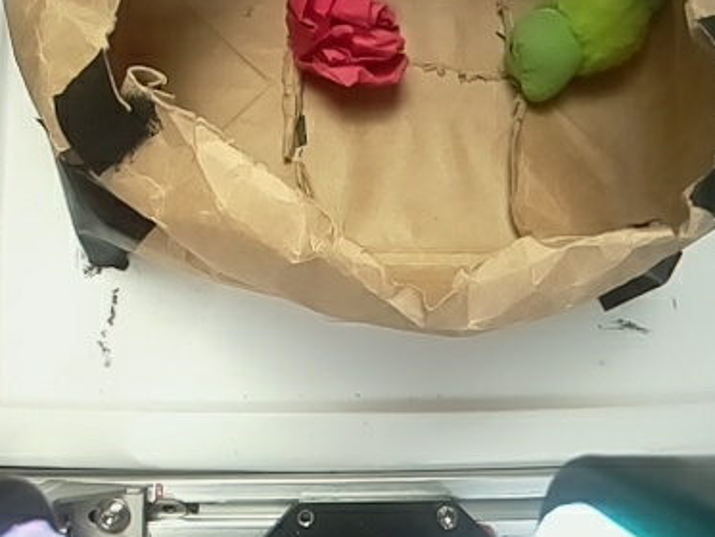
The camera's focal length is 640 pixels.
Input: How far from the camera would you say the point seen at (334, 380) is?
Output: About 28.2 cm.
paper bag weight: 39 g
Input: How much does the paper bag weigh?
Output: The paper bag weighs 39 g.
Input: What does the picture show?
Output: An open brown paper bag taped to a white surface holds a crumpled red object and a rounded green object, with metal gripper hardware at the bottom edge.
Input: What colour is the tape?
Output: The tape is black.
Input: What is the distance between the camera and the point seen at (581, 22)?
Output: About 28.4 cm.
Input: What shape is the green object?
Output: It is rounded and lumpy, with a smaller bulge at one end.
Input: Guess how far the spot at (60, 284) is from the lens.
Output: About 27.7 cm.
